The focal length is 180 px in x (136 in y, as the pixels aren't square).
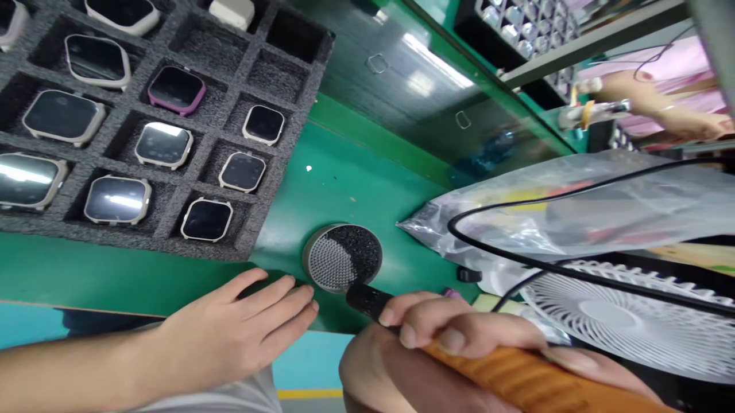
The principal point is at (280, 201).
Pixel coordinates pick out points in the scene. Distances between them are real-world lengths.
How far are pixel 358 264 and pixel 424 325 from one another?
4.99 inches

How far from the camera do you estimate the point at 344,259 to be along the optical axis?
0.804 ft

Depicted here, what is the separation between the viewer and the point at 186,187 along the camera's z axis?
6.19 inches

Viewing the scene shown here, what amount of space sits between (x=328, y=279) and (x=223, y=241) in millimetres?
153

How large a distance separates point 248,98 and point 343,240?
24.7cm

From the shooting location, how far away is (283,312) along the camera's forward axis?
0.556ft

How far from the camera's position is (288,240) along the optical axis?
9.11 inches

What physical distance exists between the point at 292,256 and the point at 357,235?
0.09 metres

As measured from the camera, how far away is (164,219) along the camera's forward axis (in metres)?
0.15

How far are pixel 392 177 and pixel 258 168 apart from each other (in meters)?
0.23

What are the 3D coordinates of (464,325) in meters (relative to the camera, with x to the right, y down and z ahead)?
(0.115, 0.103, 0.114)

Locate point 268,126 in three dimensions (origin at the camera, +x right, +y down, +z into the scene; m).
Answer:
(-0.017, -0.127, 0.229)

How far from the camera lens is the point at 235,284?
17.5cm

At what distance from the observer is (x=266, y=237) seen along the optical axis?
0.22 metres

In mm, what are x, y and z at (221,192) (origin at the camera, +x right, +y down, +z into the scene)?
(-56, -11, 167)

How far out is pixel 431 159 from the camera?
334 mm

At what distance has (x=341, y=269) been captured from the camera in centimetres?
24.2
